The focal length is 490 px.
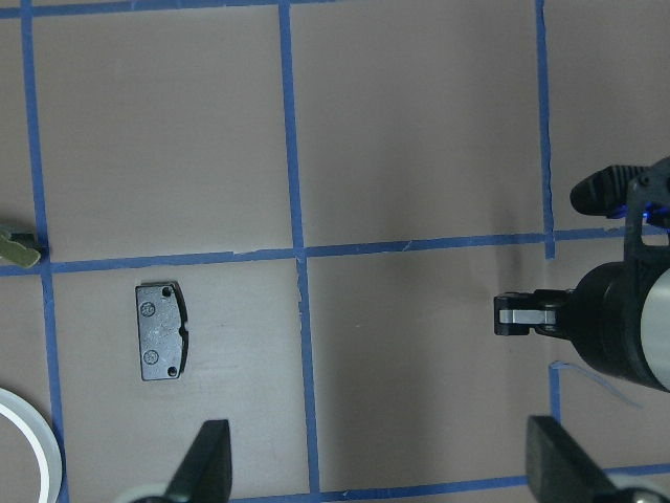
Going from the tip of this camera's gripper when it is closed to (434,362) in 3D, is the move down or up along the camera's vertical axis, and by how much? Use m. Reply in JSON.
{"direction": "down", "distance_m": 0.048}

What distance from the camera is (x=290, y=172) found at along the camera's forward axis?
463 millimetres

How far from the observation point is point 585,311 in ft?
0.957

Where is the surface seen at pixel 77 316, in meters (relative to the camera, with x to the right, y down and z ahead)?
(-0.247, 0.060, 0.461)

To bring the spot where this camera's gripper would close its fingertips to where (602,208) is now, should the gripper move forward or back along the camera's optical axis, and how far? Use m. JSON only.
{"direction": "forward", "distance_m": 0.135}

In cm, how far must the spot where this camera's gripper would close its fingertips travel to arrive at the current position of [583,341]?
19.3

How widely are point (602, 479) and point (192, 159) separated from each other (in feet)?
1.395

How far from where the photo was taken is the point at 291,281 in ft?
1.529

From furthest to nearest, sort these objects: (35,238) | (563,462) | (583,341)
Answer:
(35,238) > (583,341) > (563,462)

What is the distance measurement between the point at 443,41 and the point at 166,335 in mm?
382

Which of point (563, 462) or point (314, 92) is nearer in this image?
point (563, 462)

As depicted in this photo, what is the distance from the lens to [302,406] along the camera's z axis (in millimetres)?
470

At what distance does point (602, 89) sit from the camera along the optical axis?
0.469 m

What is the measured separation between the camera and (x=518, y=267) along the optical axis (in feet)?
1.548

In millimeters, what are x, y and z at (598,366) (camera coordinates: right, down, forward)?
(159, 69, 296)

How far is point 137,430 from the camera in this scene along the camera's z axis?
18.33 inches

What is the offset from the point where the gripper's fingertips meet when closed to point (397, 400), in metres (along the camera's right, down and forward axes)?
(0.045, 0.086, 0.312)

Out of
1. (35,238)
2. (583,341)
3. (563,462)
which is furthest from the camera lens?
(35,238)

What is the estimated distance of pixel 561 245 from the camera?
47.2 centimetres

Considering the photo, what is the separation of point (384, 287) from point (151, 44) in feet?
1.044

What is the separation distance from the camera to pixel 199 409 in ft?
1.531

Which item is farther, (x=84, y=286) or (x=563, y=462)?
(x=84, y=286)

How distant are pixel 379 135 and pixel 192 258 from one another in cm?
21.4

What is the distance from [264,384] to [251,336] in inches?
1.86

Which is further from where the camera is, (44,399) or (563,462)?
(44,399)

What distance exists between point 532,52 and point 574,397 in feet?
1.109

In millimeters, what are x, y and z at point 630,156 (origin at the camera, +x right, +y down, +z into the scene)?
(285, -94, 472)
